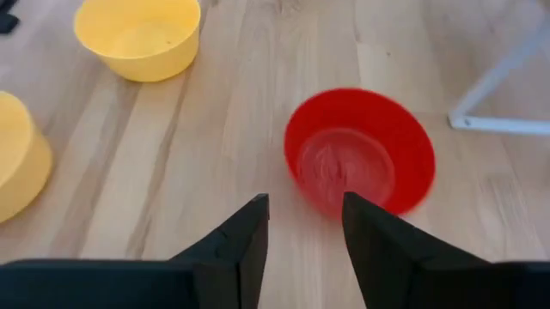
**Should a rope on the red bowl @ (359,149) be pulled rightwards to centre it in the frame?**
no

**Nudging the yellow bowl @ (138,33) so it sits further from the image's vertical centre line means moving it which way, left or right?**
left

